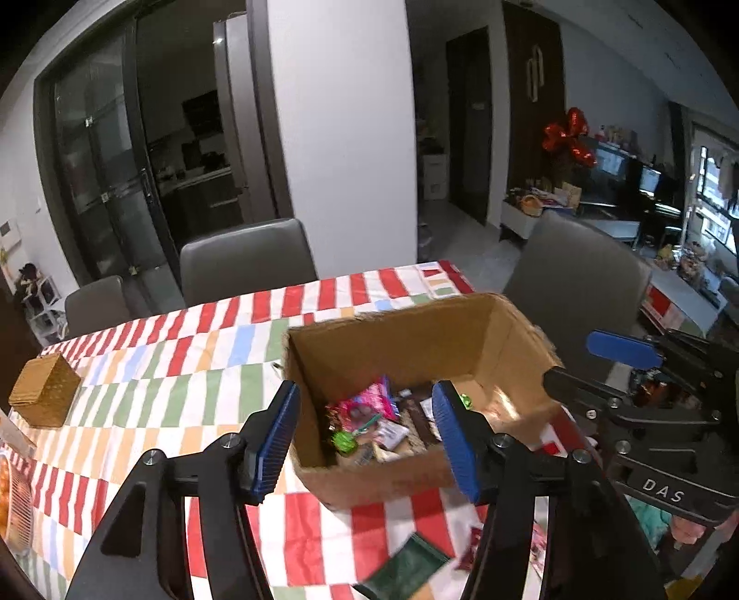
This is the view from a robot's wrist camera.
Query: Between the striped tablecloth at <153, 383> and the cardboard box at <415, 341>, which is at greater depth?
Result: the striped tablecloth
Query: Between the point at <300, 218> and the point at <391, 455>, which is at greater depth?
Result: the point at <300, 218>
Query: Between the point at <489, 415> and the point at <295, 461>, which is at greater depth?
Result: the point at <489, 415>
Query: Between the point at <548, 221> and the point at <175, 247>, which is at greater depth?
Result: the point at <175, 247>
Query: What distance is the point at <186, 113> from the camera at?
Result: 213.4 cm
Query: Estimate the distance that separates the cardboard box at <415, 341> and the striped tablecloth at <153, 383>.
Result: 46.1 cm
